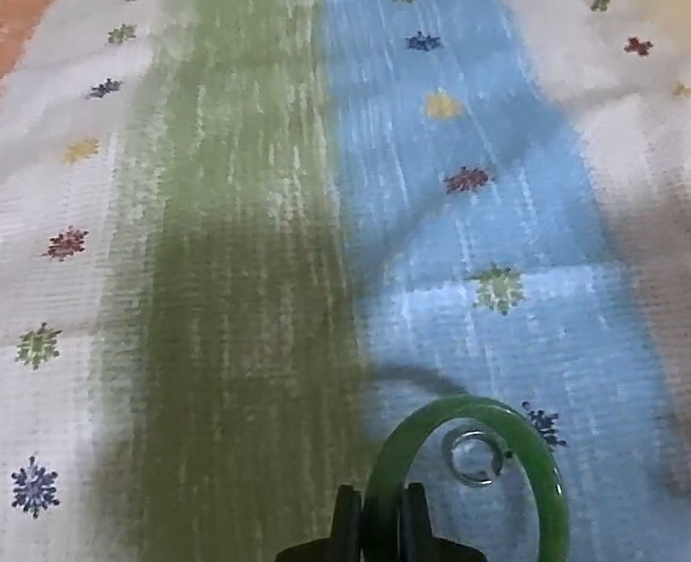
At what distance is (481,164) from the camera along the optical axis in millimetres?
246

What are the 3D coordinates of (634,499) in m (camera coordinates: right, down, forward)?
(0.102, 0.074, 0.163)

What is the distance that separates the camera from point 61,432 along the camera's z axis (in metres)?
0.186

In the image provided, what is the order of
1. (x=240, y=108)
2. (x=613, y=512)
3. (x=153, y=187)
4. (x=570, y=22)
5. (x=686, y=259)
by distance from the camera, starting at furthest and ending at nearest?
(x=570, y=22), (x=240, y=108), (x=153, y=187), (x=686, y=259), (x=613, y=512)

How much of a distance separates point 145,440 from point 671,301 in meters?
0.216

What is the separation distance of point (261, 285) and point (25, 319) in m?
0.108

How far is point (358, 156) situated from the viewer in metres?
0.253

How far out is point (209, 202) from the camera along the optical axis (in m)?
0.243

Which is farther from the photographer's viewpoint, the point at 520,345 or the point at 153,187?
the point at 153,187

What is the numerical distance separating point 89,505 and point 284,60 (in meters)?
0.246

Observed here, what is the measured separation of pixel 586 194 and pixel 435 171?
7.0 centimetres

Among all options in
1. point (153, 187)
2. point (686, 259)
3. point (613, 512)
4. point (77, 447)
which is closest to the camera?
point (613, 512)

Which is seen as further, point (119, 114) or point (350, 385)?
point (119, 114)

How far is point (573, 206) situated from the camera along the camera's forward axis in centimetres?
22.9

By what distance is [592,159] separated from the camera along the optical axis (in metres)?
0.243

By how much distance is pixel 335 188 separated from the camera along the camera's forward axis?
24.4 cm

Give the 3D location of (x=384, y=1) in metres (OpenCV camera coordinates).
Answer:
(0.023, -0.185, 0.329)

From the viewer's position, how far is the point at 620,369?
18.9cm

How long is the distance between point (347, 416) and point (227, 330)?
57 mm

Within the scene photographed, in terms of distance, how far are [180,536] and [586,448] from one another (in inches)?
5.71

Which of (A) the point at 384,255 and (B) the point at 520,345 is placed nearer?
(B) the point at 520,345

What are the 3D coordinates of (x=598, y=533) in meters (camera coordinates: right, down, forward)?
(0.086, 0.084, 0.159)

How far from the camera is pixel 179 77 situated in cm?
29.5
